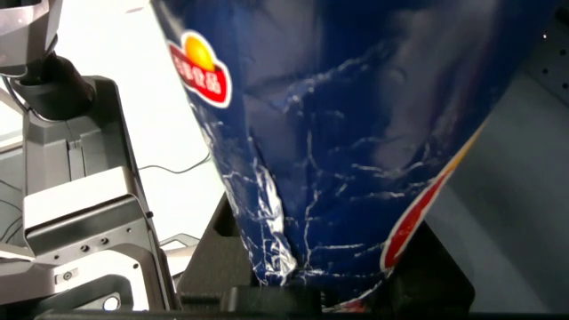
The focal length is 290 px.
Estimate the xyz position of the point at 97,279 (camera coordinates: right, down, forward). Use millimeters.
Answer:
(-233, 149, 366)

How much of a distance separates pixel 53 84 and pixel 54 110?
0.146ft

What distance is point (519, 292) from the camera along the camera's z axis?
0.215 metres

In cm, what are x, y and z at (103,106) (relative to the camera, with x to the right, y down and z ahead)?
(-29.7, -9.1, 48.3)

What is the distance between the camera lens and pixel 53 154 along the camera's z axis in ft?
1.449

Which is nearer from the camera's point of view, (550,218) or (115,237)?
(550,218)

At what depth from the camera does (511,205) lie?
0.813ft

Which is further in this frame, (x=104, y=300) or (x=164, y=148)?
(x=164, y=148)

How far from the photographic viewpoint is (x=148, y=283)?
0.367 m

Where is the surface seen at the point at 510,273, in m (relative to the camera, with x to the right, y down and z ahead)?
(0.175, 0.086, 0.222)

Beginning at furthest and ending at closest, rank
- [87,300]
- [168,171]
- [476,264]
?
[168,171] > [87,300] > [476,264]

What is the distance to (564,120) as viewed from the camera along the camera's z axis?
28.8cm

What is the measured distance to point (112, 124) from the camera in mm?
472

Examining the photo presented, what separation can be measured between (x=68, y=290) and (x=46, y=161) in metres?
0.199

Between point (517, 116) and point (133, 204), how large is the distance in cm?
47.6

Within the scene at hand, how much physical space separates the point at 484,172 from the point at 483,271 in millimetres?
90

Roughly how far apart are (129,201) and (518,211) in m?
0.447

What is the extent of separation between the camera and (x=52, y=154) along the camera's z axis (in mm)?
442

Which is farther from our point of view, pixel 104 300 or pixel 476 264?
pixel 104 300

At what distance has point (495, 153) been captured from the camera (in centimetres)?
27.3

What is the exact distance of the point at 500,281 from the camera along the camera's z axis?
219 millimetres

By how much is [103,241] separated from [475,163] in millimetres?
459

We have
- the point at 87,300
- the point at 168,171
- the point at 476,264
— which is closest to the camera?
the point at 476,264
